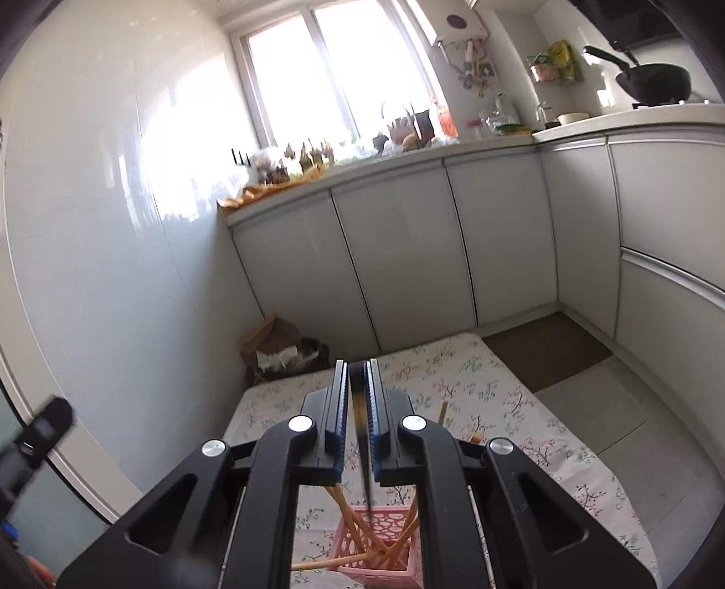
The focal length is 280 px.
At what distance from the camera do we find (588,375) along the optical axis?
682 millimetres

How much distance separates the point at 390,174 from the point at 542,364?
0.848 meters

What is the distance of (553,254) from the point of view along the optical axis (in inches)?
37.19

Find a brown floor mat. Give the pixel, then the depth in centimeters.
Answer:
[549,350], 87.8 centimeters

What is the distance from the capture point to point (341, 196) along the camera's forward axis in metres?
0.905

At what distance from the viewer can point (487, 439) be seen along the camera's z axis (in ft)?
1.140

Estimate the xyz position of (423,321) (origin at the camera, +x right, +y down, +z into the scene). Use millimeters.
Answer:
(231, 100, 1044)

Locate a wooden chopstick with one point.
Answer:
[326, 564]

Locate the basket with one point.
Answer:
(385, 550)

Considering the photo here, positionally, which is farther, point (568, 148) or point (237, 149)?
point (237, 149)

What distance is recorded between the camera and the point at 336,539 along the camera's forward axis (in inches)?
7.31

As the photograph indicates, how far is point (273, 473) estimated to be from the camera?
5.5cm

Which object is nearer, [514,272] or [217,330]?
[217,330]

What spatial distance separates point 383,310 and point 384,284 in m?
0.101

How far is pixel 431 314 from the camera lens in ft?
3.396

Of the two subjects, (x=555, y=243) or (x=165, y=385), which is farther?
(x=555, y=243)

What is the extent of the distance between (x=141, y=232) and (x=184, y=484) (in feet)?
2.298

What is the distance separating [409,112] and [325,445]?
1657 mm

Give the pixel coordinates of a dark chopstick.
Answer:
(365, 464)

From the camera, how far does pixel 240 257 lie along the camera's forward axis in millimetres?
981

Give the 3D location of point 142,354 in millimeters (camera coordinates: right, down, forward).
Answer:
(-460, 123, 447)
